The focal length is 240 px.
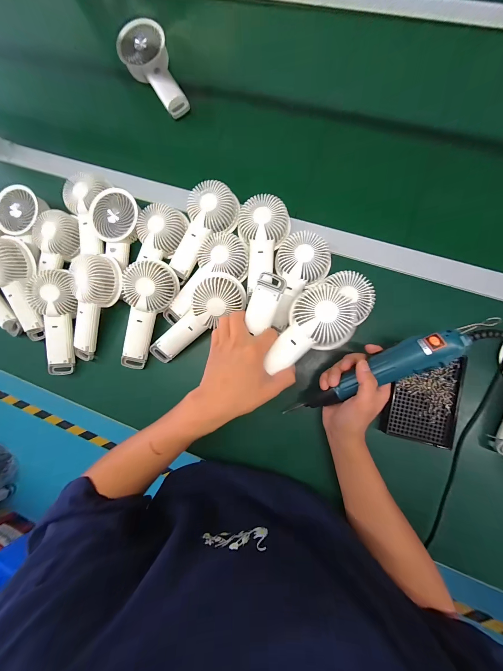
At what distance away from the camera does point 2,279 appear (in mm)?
404

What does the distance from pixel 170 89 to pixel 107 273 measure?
37.1cm

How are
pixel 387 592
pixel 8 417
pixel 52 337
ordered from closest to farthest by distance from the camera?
pixel 387 592, pixel 52 337, pixel 8 417

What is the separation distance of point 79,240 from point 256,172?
372 mm

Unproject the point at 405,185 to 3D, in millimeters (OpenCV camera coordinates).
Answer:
(257, -251, 395)

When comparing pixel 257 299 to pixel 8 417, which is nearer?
pixel 257 299

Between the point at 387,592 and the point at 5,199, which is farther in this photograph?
the point at 5,199

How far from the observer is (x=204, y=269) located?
38.9 cm

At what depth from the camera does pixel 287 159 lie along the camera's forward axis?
0.472 meters

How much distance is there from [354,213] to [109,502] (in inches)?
23.66

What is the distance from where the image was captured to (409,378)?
13.94 inches

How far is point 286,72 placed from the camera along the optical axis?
27.20 inches

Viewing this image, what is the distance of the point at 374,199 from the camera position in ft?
1.419

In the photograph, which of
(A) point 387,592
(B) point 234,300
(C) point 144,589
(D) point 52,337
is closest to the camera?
(C) point 144,589

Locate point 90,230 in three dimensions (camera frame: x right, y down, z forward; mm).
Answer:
(-288, -186, 421)

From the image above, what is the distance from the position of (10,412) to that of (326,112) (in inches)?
74.75

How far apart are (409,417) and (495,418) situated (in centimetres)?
12.5

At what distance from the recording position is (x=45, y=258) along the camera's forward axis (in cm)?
43.2

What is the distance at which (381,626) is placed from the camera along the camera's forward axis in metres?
0.202

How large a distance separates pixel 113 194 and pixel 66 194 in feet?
0.330

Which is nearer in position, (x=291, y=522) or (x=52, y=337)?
(x=291, y=522)

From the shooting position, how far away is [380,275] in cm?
42.9

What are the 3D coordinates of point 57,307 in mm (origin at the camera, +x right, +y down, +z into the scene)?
(-329, -48, 401)
